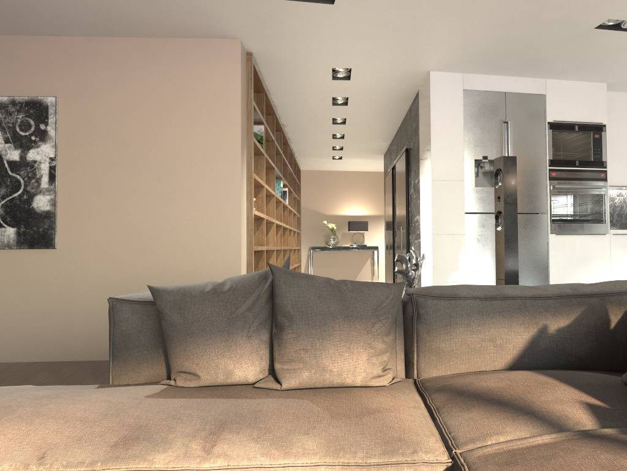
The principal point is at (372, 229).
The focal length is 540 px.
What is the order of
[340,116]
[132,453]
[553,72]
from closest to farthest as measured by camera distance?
[132,453], [553,72], [340,116]

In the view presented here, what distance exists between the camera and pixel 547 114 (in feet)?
17.5

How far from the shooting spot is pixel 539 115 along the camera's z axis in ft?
17.5

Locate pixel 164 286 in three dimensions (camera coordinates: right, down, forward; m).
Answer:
(-0.69, 0.19, 1.77)

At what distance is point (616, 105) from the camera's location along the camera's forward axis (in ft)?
19.1

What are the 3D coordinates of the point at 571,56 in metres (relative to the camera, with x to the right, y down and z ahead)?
(1.75, -1.52, 4.73)

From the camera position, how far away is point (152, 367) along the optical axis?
6.00ft

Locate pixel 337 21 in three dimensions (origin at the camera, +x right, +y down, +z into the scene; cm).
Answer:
(-26, -153, 395)

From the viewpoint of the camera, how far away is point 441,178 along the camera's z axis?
16.6 feet

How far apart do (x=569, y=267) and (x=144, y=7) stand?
170 inches

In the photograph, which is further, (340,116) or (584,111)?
(340,116)

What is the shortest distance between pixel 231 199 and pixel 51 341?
173cm

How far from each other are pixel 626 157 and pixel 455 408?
5.18m

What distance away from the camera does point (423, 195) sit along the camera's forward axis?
5.48 metres

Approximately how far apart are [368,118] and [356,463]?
19.9ft

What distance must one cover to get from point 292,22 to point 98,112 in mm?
1673

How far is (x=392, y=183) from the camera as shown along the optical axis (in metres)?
8.04

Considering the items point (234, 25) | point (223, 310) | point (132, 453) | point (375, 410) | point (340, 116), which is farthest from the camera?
point (340, 116)

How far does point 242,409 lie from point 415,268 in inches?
55.1

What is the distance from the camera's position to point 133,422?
133cm

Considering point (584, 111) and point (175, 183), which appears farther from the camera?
point (584, 111)

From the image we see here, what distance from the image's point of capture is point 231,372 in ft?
5.40
